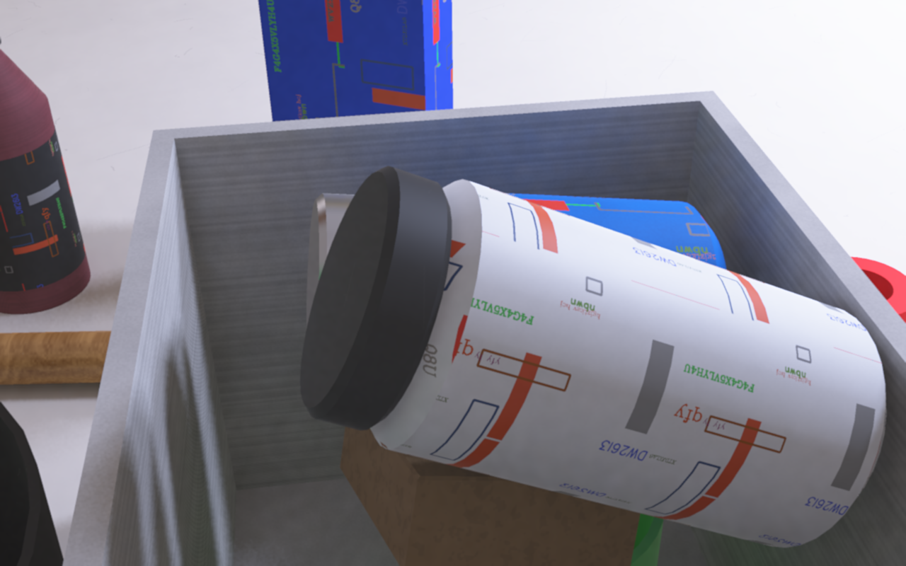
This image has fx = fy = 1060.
Input: Which is nearer in depth, the jar at (589, 363) or pixel (844, 239)?
Output: The jar at (589, 363) is nearer the lens.
Input: Pixel (175, 383) and pixel (665, 527): which of them is farther from the lens?
Output: That would be pixel (665, 527).
Input: Which is nearer in depth, pixel (797, 127) or pixel (324, 304)?
Output: Pixel (324, 304), it seems.
Input: how far is it pixel (797, 127) to the jar at (589, 363)
Output: About 56.8 cm.
